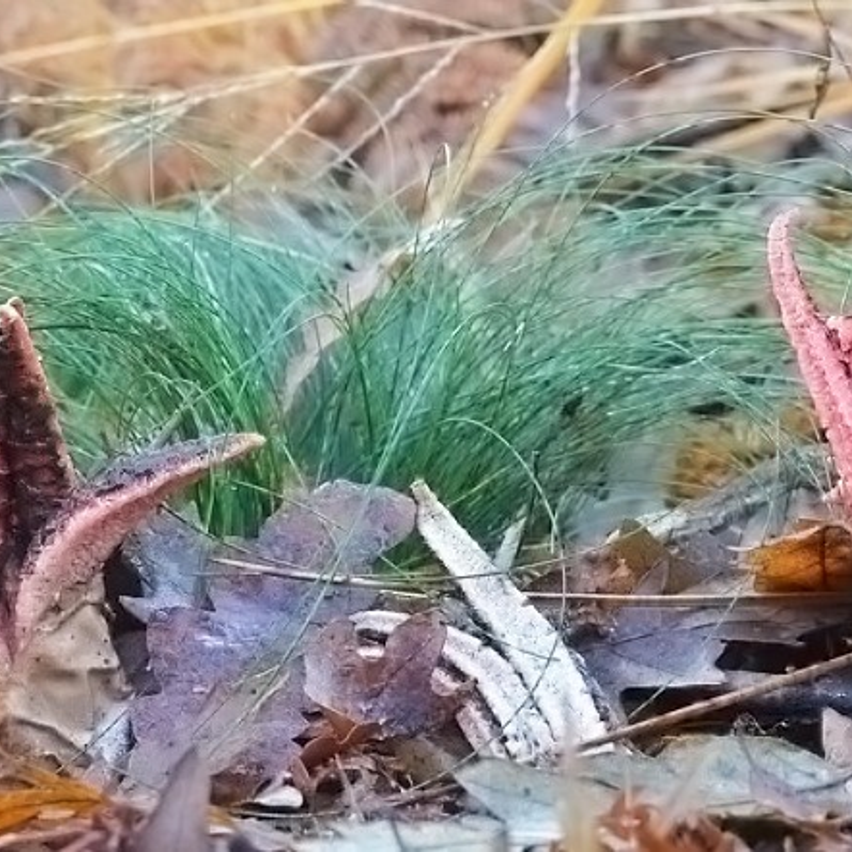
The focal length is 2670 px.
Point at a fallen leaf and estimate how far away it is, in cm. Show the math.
Location: (255, 640)
Endpoints: (147, 783), (367, 486)
Size in the image = √((367 - 147)² + (783 - 486)²) = 370 px
Real size ≈ 6.9 cm
Depth = focal length × real size / size in the image = 2670 × 6.9 / 370 = 49.8 cm
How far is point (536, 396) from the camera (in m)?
0.586
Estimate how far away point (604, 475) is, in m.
0.600
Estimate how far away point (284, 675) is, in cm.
49.6
